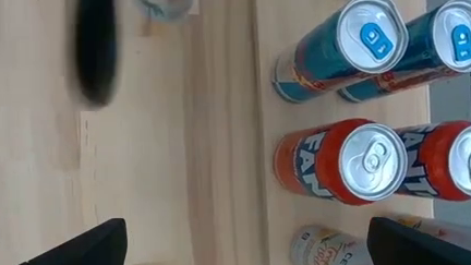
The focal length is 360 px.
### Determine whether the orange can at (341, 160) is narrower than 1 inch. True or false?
false

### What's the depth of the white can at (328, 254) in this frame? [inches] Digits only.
11.7

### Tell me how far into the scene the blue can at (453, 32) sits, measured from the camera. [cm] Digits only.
24.8

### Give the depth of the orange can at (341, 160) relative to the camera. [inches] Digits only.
9.7

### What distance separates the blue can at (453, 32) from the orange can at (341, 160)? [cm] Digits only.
12.1

